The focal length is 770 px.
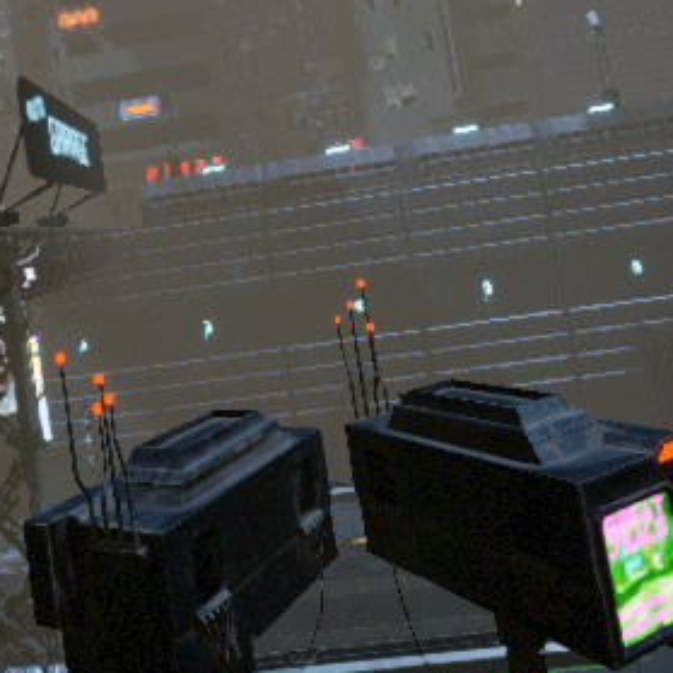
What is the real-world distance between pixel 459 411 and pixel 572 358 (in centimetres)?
3015

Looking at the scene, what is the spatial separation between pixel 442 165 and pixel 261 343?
1122cm

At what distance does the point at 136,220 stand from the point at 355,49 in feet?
59.6

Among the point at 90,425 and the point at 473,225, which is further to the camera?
the point at 473,225

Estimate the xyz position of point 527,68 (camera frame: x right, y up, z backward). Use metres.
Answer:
(11.22, 16.30, -47.36)

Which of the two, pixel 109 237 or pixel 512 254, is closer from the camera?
pixel 109 237

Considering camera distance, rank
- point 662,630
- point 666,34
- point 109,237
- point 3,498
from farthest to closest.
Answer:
1. point 666,34
2. point 109,237
3. point 3,498
4. point 662,630

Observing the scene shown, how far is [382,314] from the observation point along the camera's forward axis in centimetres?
3499

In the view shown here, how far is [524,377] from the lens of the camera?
3575 centimetres

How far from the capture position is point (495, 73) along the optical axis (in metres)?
47.8

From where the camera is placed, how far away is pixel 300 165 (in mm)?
34272

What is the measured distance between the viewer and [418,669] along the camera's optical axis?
473 inches

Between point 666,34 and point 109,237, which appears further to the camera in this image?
point 666,34

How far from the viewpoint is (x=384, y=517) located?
7671 mm

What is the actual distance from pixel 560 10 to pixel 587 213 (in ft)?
54.2

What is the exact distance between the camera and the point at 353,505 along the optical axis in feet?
65.7

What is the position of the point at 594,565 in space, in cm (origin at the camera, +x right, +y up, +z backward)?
(161, -143, -595)

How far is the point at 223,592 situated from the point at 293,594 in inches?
46.2

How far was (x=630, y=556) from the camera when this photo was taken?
616cm

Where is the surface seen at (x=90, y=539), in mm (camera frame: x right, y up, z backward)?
(-1855, -1475, -5866)

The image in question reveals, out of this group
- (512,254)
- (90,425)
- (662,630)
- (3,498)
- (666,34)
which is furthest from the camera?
(666,34)

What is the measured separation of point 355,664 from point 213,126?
1387 inches

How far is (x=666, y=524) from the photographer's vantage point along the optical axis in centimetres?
638
